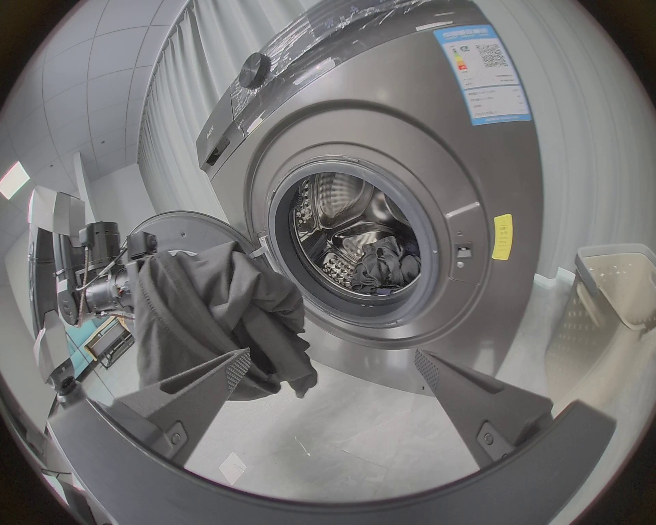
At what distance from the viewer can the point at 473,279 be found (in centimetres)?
19.2

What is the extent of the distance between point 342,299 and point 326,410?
38.7 centimetres

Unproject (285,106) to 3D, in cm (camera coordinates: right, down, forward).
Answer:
(-5.8, -21.4, 19.1)

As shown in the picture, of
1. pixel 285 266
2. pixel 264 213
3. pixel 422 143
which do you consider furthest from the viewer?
pixel 285 266

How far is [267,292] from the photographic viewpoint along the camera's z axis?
0.17 metres

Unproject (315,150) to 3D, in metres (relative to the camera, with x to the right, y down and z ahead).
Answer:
(-0.018, -0.155, 0.221)

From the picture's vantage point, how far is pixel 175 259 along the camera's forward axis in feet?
0.48

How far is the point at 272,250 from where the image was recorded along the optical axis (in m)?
0.39

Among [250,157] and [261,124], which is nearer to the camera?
[261,124]

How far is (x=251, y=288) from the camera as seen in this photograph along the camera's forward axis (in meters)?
0.16

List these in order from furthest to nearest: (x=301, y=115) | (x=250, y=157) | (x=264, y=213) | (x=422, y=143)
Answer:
(x=264, y=213) → (x=250, y=157) → (x=301, y=115) → (x=422, y=143)

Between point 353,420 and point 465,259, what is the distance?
0.53m

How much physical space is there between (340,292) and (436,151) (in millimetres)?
356

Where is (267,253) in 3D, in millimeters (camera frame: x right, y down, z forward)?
(-145, -20, 406)

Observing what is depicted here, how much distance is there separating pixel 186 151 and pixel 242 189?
1606mm

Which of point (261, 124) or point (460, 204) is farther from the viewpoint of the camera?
point (261, 124)

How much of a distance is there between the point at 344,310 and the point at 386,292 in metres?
0.10

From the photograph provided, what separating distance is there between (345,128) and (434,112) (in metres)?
0.10

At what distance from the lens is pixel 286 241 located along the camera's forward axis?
38.4 centimetres

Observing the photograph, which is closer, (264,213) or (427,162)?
(427,162)

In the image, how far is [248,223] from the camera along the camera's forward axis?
38.7 cm

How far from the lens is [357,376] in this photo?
0.53 metres

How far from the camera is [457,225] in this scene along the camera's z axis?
0.583 ft
